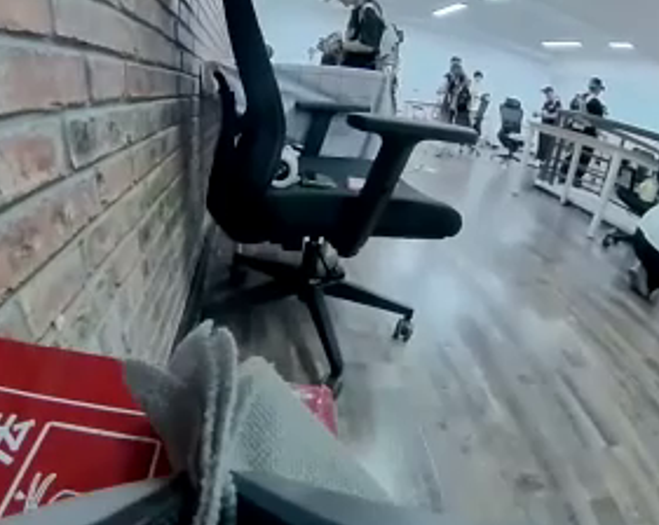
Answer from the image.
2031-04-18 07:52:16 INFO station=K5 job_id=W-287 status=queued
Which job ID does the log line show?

The job ID in the log line is W-287.

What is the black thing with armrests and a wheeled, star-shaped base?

An office chair.

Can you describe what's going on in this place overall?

This is a bright, open room with a wood-look floor and a brick-patterned wall on the left. A black swivel chair stands near the camera, with a red item bearing white writing and some grey fabric in the foreground. Several people are standing around in the background near tables and a white railing-like structure.

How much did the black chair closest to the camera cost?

I can't tell from the photo what that chair cost.

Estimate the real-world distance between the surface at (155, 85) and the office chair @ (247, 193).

roughly 11.9 in

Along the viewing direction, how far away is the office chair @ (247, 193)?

roughly 30.2 in

